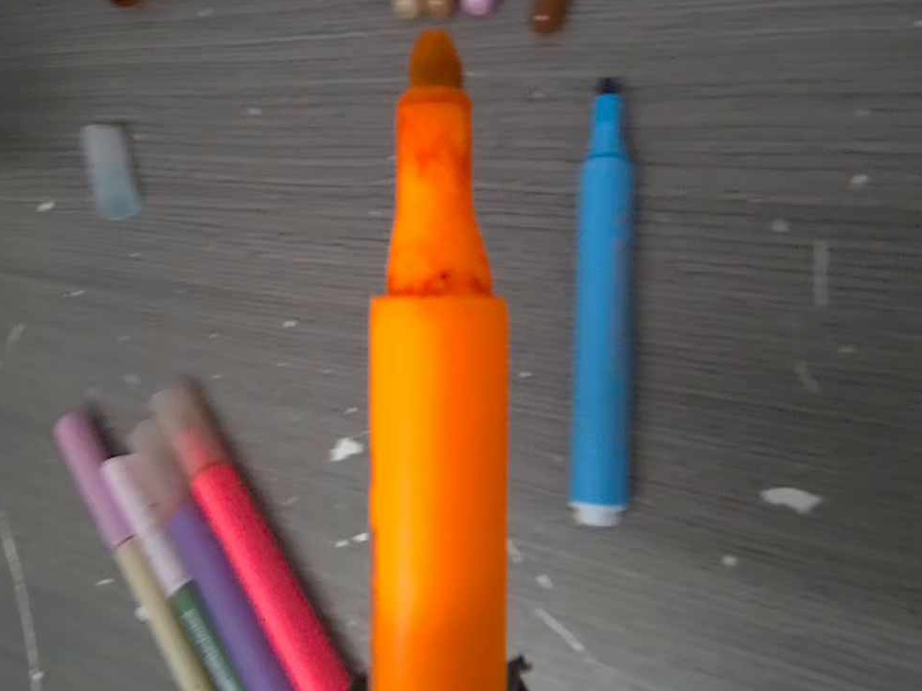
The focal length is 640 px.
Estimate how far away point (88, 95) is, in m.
0.294
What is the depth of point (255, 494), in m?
0.234
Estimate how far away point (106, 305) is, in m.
0.275
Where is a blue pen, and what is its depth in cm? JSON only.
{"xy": [603, 318], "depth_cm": 17.8}
